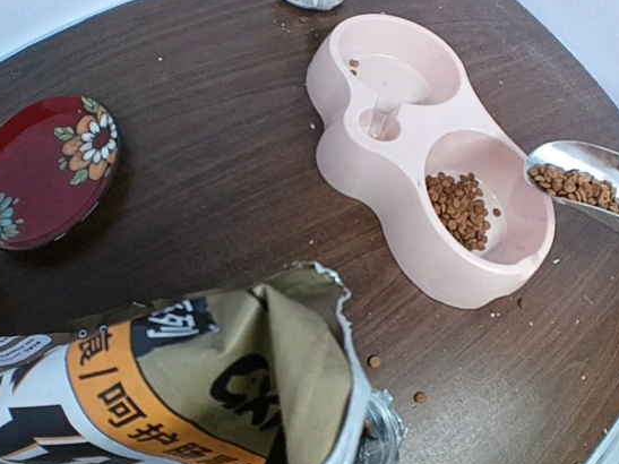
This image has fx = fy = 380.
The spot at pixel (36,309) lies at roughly 24.1 cm from the camera.
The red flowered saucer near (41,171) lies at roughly 27.7 cm from the camera.
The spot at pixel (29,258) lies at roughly 25.4 cm from the camera.
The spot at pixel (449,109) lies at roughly 30.7 cm from the camera.
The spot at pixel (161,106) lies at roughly 32.7 cm from the camera.
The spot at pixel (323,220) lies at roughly 30.5 cm from the camera.
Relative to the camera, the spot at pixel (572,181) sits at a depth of 22.6 cm.
